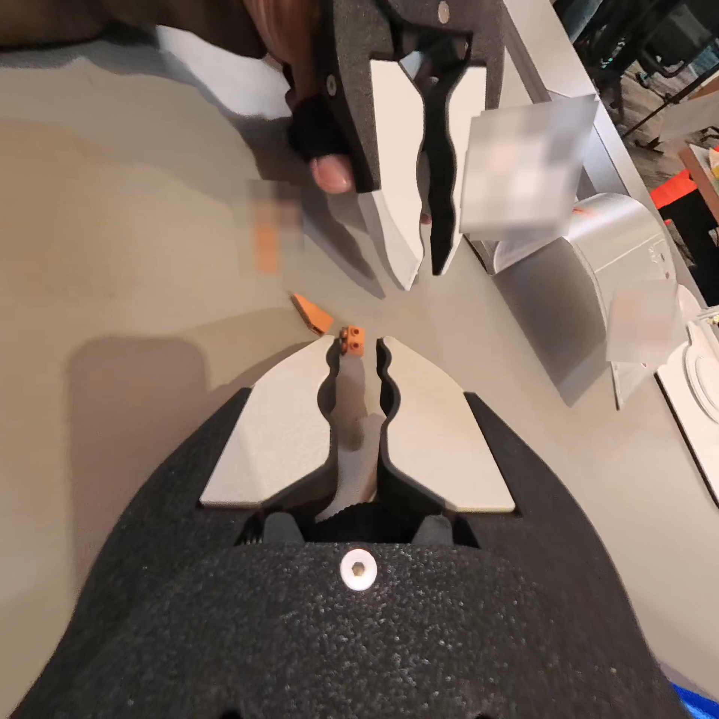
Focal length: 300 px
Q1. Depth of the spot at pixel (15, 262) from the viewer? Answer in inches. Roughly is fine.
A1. 5 in, roughly.

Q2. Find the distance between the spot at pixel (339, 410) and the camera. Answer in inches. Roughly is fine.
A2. Maybe 6 in.

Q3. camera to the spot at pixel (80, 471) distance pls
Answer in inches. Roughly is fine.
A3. That's 4 in.

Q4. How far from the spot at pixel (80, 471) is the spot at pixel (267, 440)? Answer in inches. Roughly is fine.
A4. 4 in or so.

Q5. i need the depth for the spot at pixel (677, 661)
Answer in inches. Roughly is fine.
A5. Maybe 8 in.

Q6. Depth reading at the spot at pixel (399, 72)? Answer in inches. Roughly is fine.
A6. Around 5 in.

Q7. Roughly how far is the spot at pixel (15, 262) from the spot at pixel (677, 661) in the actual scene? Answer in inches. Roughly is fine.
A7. approx 17 in

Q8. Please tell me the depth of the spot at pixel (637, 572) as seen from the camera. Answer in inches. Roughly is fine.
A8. I'd say 8 in.

